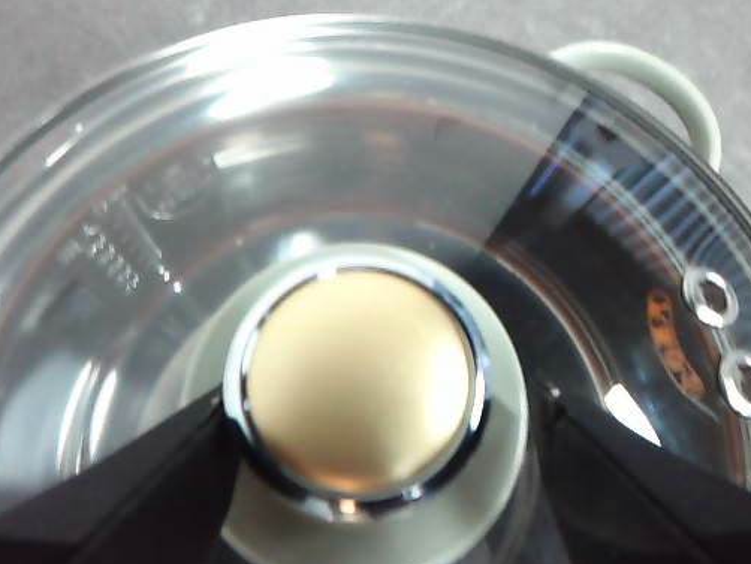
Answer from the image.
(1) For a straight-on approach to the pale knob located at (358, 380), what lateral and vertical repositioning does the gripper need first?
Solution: left 5 millimeters, up 12 millimeters
